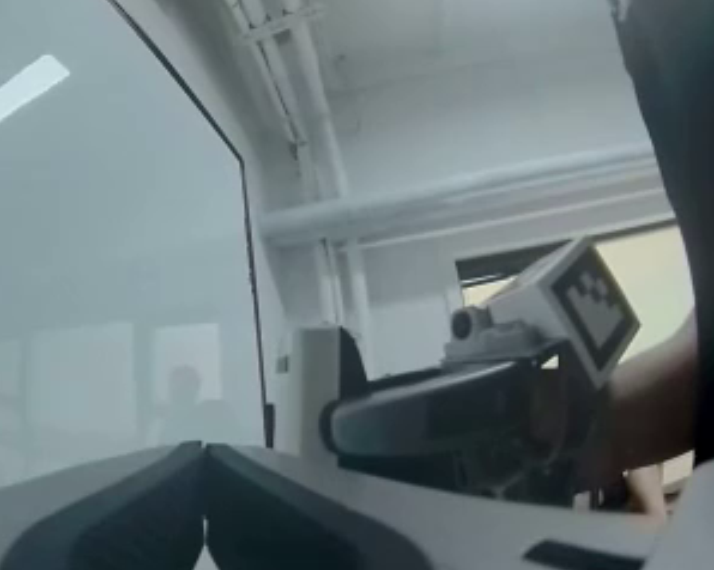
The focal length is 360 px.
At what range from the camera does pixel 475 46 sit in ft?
8.853

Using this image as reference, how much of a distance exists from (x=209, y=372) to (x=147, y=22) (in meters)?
1.335

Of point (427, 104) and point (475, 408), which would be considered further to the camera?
point (427, 104)

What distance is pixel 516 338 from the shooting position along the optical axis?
0.212 m

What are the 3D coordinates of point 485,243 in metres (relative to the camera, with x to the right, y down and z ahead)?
(0.883, -0.276, 2.619)

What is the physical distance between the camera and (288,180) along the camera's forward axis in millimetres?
2512

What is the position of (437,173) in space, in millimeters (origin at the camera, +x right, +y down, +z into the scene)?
(561, -732, 2512)

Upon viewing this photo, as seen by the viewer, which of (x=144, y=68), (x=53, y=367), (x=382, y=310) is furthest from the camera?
(x=382, y=310)

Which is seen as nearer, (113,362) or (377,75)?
(113,362)

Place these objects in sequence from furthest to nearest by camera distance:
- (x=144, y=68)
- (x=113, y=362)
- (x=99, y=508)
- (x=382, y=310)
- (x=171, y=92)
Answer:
(x=382, y=310)
(x=171, y=92)
(x=144, y=68)
(x=113, y=362)
(x=99, y=508)

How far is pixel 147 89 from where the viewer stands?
41.1 cm

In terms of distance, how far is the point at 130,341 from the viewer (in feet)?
1.034

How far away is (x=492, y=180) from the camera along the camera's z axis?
208.7cm

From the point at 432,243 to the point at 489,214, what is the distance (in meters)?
0.469

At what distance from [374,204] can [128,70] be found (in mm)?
1751

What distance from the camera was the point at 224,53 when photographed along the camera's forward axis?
1.939 m

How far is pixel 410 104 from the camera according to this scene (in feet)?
8.624

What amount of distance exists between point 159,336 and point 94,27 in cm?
39.8

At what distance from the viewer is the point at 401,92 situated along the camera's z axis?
265.3cm

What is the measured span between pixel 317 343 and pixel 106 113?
1.197ft

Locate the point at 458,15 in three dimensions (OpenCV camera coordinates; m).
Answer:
(0.872, -1.870, 2.382)

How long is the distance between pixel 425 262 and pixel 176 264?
7.272 feet
